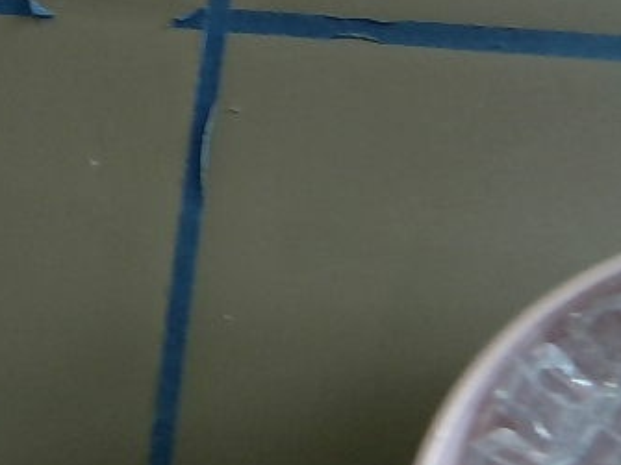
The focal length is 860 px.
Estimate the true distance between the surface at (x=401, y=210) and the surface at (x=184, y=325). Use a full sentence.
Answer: The surface at (x=401, y=210) and the surface at (x=184, y=325) sit about 98 mm from each other.
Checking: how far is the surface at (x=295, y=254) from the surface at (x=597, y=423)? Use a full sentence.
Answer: The estimated distance from the surface at (x=597, y=423) to the surface at (x=295, y=254) is 126 mm.
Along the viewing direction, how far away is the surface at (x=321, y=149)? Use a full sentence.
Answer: The camera's distance to the surface at (x=321, y=149) comes out to 342 mm.
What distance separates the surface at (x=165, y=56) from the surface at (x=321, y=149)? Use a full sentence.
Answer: The surface at (x=165, y=56) and the surface at (x=321, y=149) sit about 78 mm from each other.
